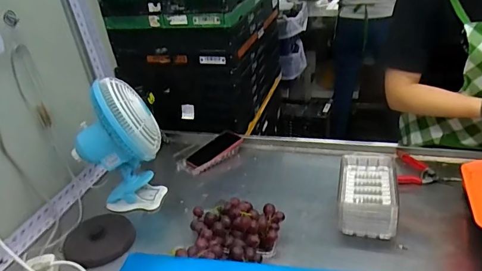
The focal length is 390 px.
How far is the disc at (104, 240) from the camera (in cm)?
83.5
